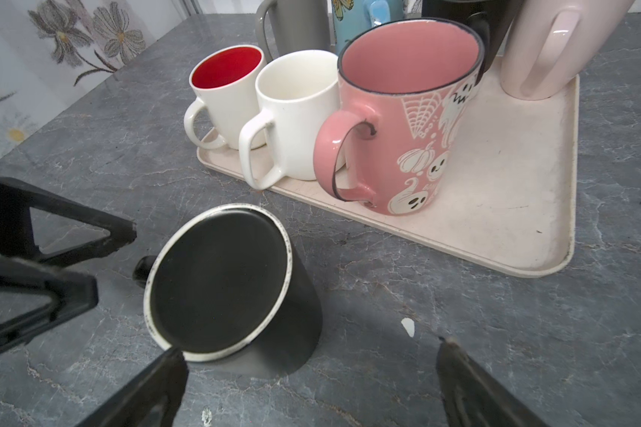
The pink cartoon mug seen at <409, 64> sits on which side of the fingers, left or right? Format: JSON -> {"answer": "right"}
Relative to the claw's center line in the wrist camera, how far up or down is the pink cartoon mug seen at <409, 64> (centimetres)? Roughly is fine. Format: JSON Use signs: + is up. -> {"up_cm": 10}
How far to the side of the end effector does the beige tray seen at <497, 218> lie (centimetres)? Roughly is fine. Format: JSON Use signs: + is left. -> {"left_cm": -16}
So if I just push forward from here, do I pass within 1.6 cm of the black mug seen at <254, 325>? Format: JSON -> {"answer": false}
